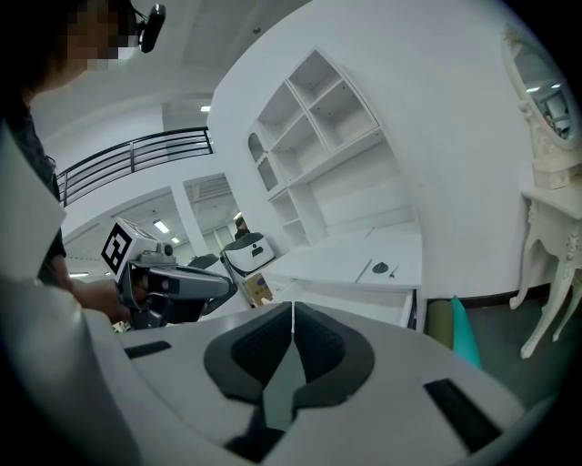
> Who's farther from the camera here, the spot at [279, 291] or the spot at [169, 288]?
the spot at [279, 291]
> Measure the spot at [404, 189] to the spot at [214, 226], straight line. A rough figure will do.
5900 millimetres
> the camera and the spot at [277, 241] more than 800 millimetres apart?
yep
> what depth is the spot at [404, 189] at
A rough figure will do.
656 millimetres
